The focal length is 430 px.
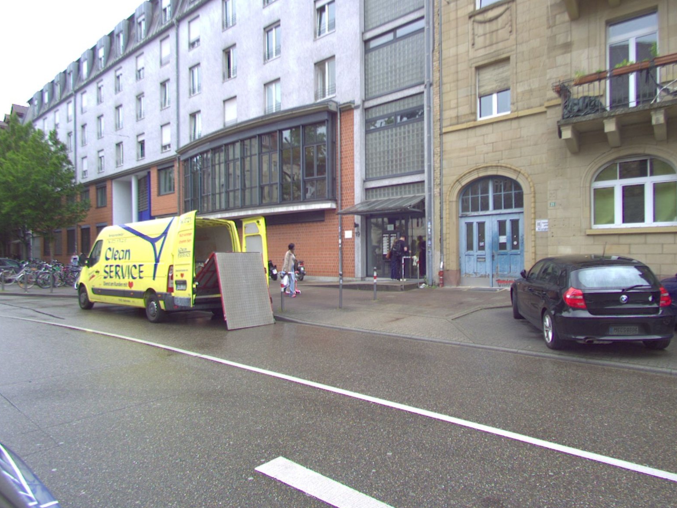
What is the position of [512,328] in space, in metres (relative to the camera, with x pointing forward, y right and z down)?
(8.39, 3.44, 1.43)

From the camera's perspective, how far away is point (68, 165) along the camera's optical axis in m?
34.5

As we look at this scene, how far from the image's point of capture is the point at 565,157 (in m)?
12.0

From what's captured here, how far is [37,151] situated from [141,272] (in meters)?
28.2

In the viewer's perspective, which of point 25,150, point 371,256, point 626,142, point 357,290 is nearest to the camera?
point 626,142

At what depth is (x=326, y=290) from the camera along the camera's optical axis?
617 inches

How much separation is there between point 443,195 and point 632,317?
9.62 metres

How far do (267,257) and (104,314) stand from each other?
18.1 ft

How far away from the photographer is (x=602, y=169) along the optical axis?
11.6m

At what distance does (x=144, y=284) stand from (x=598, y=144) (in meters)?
12.3

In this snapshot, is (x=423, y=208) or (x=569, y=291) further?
(x=423, y=208)

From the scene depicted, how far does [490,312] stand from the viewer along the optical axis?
10.2 metres

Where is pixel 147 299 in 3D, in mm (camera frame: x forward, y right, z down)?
(10843, -4661, 1075)

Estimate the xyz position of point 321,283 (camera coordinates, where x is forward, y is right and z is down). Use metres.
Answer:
(18.19, -0.71, 1.22)

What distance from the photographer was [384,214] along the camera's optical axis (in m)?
17.3

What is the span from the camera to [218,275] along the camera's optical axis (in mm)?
9300

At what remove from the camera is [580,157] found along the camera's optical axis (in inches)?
464

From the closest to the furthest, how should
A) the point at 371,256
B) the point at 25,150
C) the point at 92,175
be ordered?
1. the point at 371,256
2. the point at 25,150
3. the point at 92,175

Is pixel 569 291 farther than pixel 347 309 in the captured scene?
No

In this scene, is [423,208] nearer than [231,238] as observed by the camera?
No

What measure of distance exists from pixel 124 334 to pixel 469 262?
35.1 ft

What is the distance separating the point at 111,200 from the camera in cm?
3479

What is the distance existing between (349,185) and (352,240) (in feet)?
7.25
